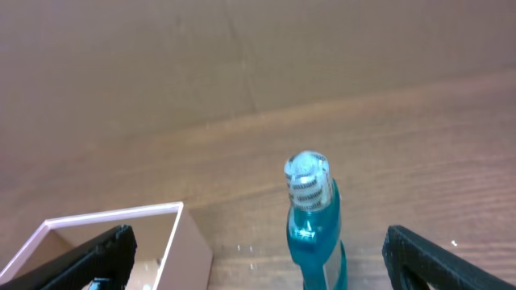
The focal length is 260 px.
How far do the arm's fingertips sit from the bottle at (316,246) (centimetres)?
10.5 centimetres

